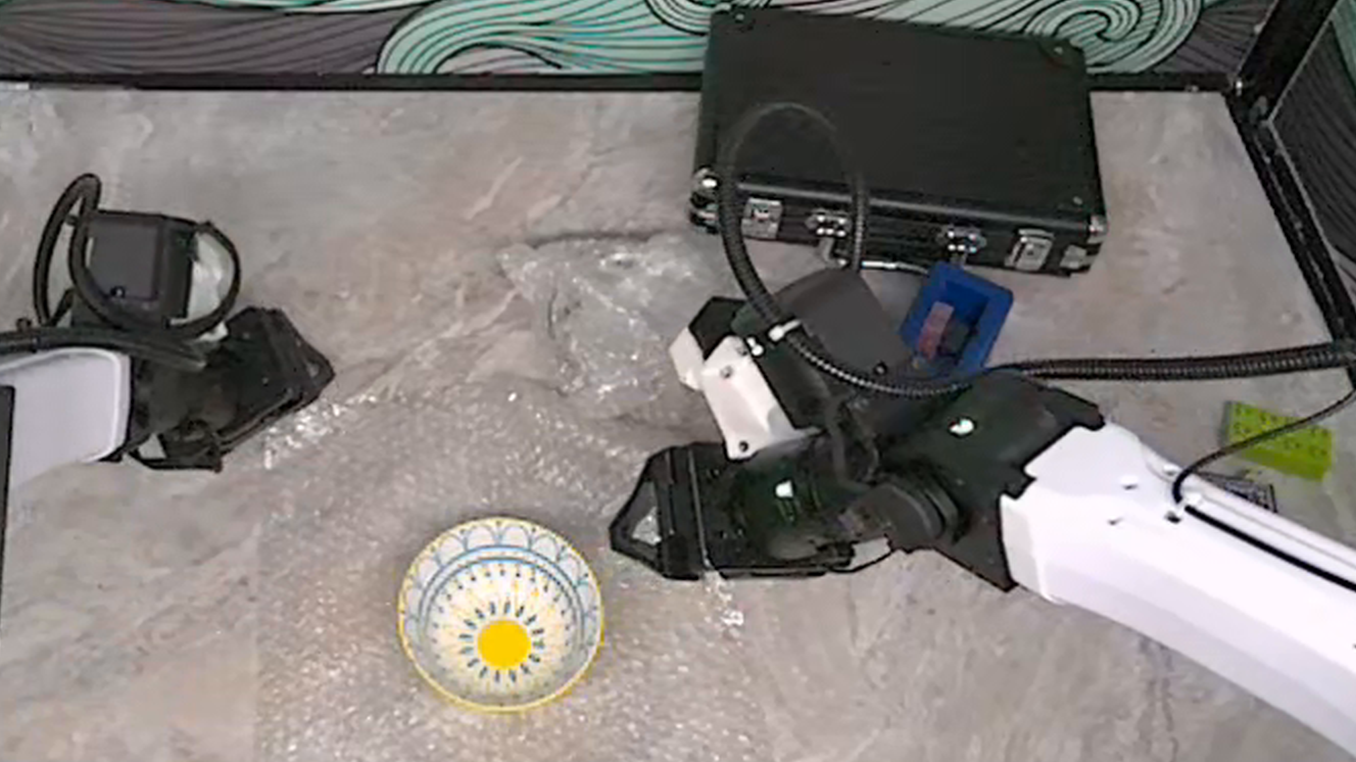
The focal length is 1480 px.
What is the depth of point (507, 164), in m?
1.188
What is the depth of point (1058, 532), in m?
0.568
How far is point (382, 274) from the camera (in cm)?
112.0
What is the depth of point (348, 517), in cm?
98.0
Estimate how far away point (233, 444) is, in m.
0.936
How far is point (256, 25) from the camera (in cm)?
124.9
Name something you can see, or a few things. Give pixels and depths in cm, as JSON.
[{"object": "blue tape dispenser", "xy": [954, 313], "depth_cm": 100.7}]
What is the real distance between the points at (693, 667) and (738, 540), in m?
0.200
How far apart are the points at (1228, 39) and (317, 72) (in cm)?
77.3
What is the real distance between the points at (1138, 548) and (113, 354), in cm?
46.6
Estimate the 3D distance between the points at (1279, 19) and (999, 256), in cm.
36.4
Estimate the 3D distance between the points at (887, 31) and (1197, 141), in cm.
26.3
